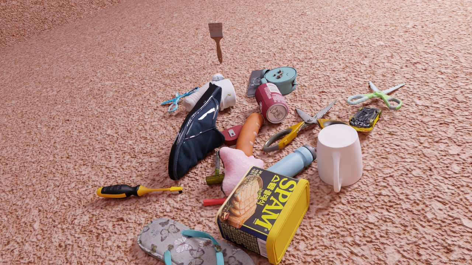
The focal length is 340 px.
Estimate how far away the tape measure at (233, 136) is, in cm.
80.2
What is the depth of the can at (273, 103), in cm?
83.2
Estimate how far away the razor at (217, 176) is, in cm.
72.6
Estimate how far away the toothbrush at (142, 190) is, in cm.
71.7
